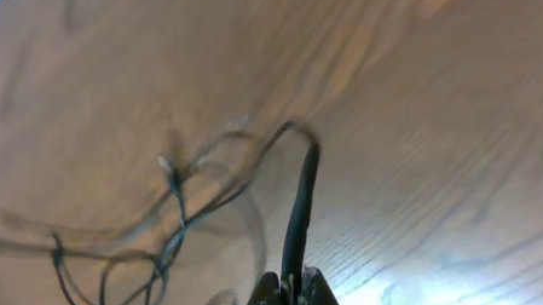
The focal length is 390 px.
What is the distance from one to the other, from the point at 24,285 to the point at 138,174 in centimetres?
21.9

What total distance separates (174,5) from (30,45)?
0.19 m

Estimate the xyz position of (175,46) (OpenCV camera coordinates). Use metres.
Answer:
(-0.101, -0.112, 0.423)

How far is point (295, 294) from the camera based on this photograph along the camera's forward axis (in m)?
0.08

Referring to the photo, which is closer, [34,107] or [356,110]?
[356,110]

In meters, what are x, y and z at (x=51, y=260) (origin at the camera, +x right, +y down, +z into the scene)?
(-0.268, 0.132, 0.480)

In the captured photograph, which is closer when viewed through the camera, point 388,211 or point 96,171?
point 388,211

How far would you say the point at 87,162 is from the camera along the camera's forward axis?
18.04 inches

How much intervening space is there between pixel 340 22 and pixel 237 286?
0.29 m

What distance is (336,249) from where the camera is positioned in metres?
0.40

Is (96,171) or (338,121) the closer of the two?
(338,121)

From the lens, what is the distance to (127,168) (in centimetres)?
44.6

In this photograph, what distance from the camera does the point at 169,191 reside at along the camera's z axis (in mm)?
435

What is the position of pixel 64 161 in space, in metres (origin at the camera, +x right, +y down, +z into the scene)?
(-0.243, 0.011, 0.466)

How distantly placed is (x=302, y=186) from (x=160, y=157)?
16.1cm

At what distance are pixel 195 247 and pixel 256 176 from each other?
10.8cm

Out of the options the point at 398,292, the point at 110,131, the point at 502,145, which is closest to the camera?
the point at 502,145

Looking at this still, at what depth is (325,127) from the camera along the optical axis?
390 mm

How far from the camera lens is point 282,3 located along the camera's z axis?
1.289 feet

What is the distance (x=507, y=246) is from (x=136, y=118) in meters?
0.40

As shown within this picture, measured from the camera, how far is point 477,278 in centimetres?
36.4

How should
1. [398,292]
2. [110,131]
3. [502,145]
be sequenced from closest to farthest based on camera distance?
[502,145] → [398,292] → [110,131]

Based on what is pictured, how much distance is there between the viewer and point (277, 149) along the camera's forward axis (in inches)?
15.86
